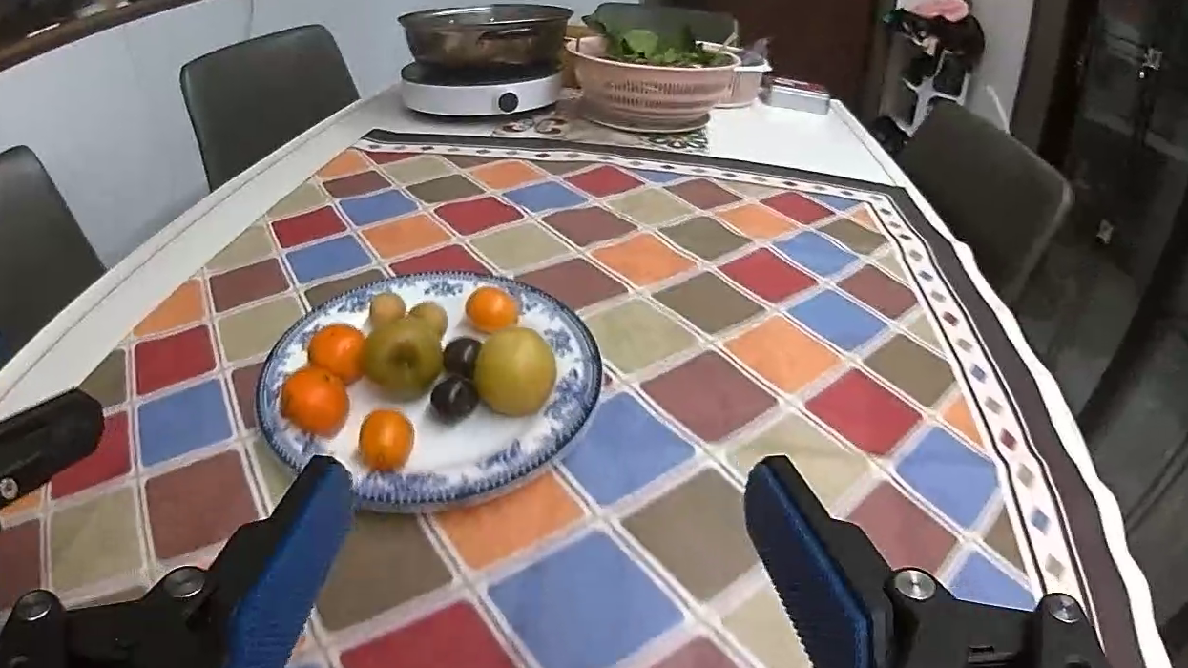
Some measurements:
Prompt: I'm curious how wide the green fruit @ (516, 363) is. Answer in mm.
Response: Around 45 mm.

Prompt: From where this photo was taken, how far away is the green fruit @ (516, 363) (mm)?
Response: Around 322 mm.

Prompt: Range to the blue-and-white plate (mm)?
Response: Around 311 mm.

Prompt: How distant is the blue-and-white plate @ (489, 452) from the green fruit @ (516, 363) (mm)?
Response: Around 51 mm.

